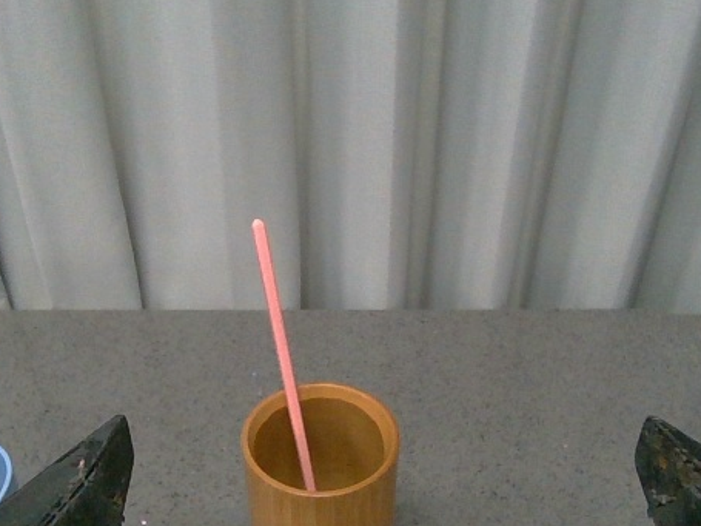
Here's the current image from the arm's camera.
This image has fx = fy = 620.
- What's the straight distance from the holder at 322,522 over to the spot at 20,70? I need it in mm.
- 452 millimetres.
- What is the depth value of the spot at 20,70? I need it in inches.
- 20.1 inches.
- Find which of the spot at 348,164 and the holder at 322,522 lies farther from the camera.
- The spot at 348,164.
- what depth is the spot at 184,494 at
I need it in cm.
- 42.9 centimetres.
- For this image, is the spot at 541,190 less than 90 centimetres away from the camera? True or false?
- True.
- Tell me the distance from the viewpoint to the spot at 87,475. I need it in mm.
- 80 millimetres.
